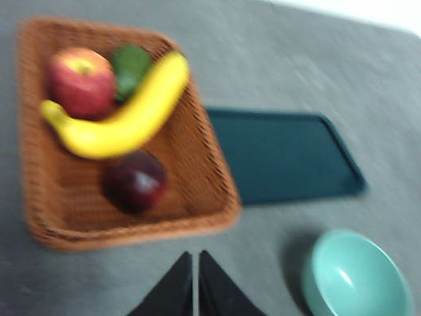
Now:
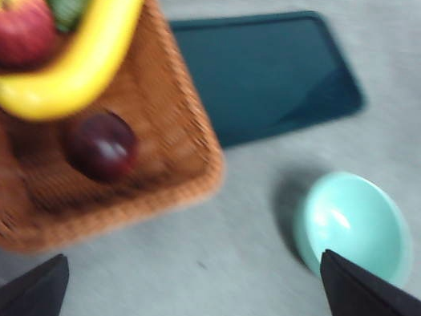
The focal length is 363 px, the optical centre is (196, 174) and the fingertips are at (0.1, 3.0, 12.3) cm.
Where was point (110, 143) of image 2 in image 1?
[146, 175]
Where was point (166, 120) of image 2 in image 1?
[192, 172]
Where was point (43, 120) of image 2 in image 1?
[92, 157]
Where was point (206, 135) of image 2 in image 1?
[226, 182]
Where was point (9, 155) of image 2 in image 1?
[58, 182]
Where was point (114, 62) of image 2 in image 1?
[155, 123]
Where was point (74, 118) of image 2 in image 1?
[116, 161]
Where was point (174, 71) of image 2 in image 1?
[204, 133]
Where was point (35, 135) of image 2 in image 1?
[80, 173]
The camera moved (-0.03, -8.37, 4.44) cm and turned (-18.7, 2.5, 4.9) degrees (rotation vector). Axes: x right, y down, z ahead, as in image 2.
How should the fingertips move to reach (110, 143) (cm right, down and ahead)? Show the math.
In image 1: (146, 175)
Lens distortion: small
Corrected for the turn = (146, 175) rotated by (18.7, -2.5, -4.9) degrees = (122, 57)
Parallax in y = 57 - 143 = -86 px
Pixels from centre = 57 - 174 = -117 px
Depth = (focal length * move down - pixels from centre * move ahead) / parallax = (363 * (-8.37) - (-117) * 4.44) / (-86) = (-3038.31 - (-519.48)) / (-86) = -2518.83 / (-86) = 29.3 cm
Right of the camera = (x - centre x) * depth / focal length = (110 - 196) * 29.3 / 363 = -6.9 cm
Down from the camera = (y - centre y) * depth / focal length = (143 - 174) * 29.3 / 363 = -2.5 cm
Offset = (right, down, depth) - fingertips = (-6.9, -2.5, 29.3) - (0.1, 3.0, 12.3) = (-7.0, -5.5, 17.0) cm
Would the fingertips close on that exact spot? no
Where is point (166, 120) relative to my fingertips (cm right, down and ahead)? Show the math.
In image 1: (192, 172)
Lens distortion: small
Corrected for the turn = (192, 172) rotated by (18.7, -2.5, -4.9) degrees = (170, 50)
Parallax in y = 50 - 120 = -70 px
Pixels from centre = 50 - 174 = -124 px
Depth = (focal length * move down - pixels from centre * move ahead) / parallax = (363 * (-8.37) - (-124) * 4.44) / (-70) = (-3038.31 - (-550.56)) / (-70) = -2487.75 / (-70) = 35.5 cm
Right of the camera = (x - centre x) * depth / focal length = (166 - 196) * 35.5 / 363 = -2.9 cm
Down from the camera = (y - centre y) * depth / focal length = (120 - 174) * 35.5 / 363 = -5.3 cm
Offset = (right, down, depth) - fingertips = (-2.9, -5.3, 35.5) - (0.1, 3.0, 12.3) = (-3.0, -8.3, 23.2) cm
Would the fingertips close on that exact spot? no
